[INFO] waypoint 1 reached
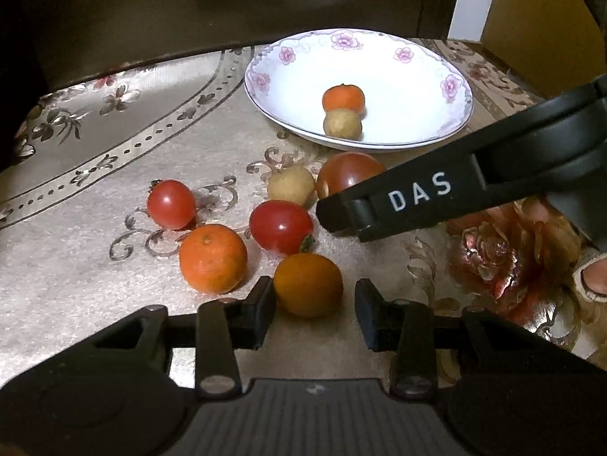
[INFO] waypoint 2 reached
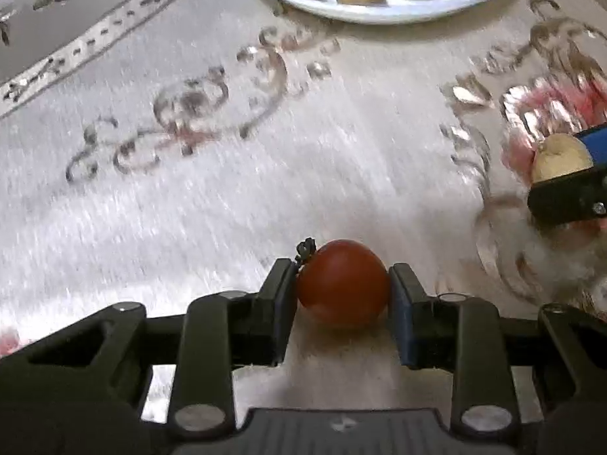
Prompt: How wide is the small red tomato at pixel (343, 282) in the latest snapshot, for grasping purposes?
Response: About 1.1 inches, judging by the image.

